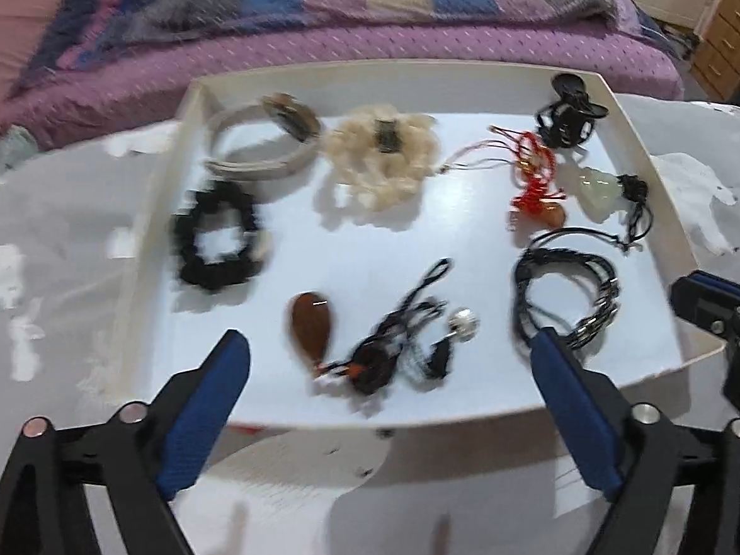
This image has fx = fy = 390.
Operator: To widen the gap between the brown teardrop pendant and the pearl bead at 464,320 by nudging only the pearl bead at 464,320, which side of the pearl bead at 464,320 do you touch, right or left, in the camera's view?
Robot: Left.
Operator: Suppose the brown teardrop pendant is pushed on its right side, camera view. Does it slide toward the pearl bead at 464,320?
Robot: No.
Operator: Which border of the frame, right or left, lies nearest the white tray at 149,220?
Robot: Left.
